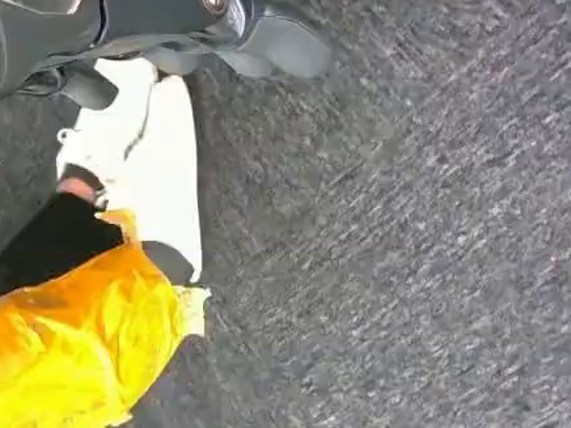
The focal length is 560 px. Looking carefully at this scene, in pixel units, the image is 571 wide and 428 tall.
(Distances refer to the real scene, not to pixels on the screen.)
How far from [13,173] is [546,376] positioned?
84.4 cm

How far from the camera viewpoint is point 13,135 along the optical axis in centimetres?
93.3

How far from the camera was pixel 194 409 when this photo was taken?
2.522 feet

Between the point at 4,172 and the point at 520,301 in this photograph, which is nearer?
the point at 520,301

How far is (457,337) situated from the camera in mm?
620

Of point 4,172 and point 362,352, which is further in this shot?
point 4,172

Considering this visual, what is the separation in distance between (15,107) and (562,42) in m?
0.811

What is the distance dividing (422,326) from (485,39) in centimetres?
30.5

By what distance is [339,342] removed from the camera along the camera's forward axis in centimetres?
67.7

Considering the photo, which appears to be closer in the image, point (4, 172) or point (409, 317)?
point (409, 317)

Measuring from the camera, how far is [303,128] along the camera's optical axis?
694mm

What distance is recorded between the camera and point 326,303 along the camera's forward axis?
26.93 inches

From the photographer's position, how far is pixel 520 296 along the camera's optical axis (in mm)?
594

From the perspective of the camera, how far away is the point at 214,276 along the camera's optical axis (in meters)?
0.752

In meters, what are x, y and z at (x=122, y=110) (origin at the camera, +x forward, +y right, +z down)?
(0.711, -0.213, -0.136)

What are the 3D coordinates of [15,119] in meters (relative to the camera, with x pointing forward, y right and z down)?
(0.927, -0.476, -0.167)

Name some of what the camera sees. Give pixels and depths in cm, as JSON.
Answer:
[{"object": "white shoe", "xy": [144, 156], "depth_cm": 69.8}]

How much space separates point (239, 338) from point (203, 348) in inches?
2.33
